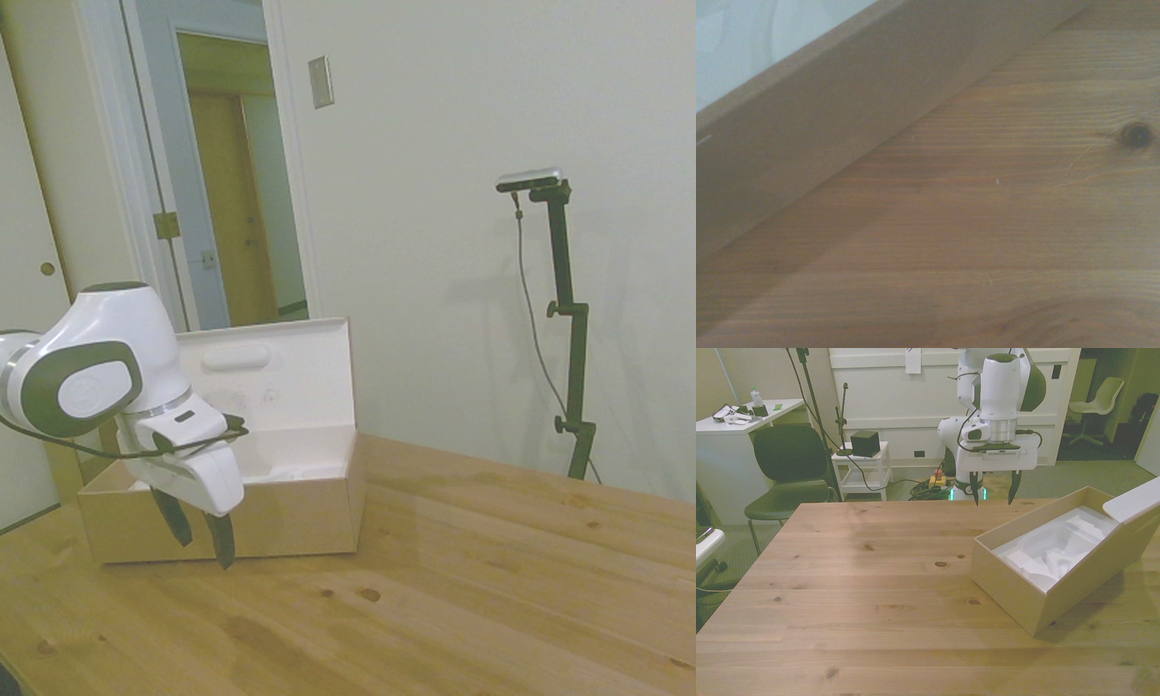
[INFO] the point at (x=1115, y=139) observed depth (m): 0.248
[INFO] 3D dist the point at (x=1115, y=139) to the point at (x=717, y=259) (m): 0.229
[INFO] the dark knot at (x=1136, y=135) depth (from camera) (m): 0.248
